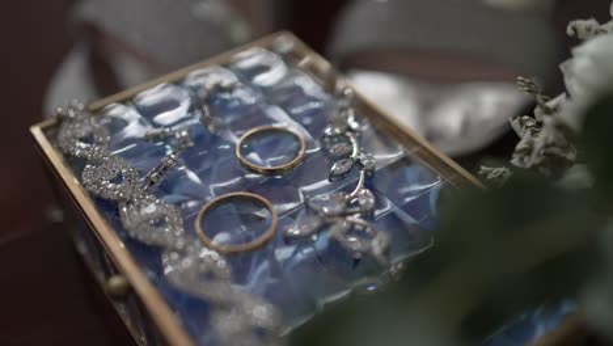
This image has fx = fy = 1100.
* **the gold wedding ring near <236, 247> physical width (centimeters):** 2
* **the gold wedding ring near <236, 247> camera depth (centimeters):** 28
